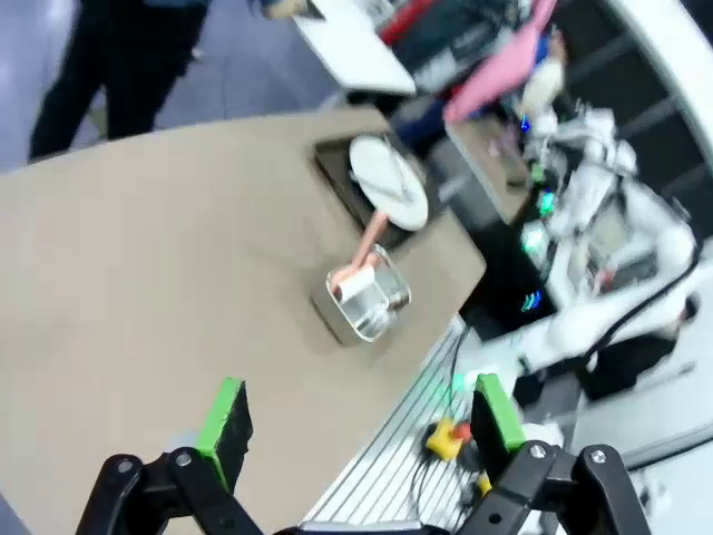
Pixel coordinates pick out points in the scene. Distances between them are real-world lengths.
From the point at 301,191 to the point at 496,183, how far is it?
154.5 cm

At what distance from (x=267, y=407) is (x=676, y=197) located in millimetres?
4855

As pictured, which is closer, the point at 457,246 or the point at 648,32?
the point at 457,246

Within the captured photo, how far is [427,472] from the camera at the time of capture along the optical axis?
2.748ft

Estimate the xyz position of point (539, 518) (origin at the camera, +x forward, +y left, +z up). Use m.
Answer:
(0.976, -0.556, -0.740)

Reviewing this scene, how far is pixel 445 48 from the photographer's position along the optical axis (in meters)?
1.692

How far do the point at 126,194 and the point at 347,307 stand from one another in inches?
15.91

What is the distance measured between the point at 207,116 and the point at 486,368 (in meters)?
1.703

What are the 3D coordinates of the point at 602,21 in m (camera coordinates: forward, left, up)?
(3.189, -2.675, 2.733)

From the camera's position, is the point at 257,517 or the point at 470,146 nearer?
the point at 257,517

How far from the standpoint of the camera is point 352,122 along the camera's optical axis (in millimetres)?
1025

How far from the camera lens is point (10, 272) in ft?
1.140

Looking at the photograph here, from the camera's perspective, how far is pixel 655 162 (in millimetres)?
3486

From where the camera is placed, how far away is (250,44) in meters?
2.336

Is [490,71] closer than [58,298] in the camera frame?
No

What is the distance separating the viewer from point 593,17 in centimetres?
323.0

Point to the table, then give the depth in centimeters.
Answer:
(168, 280), 49.9 centimeters

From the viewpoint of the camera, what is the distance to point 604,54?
3351 millimetres
